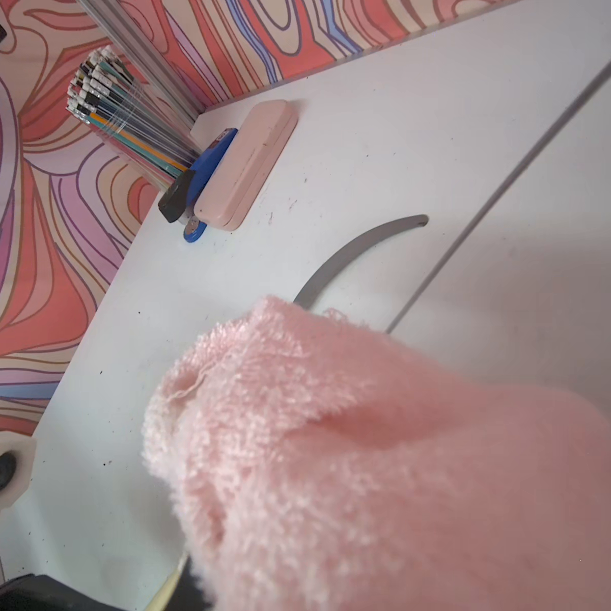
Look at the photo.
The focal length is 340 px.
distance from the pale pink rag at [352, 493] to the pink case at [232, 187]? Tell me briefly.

Somewhere around 0.388 metres.

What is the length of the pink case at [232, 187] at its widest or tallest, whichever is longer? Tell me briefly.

close to 0.170 metres

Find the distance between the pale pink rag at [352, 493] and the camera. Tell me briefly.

Estimated at 0.056 metres.

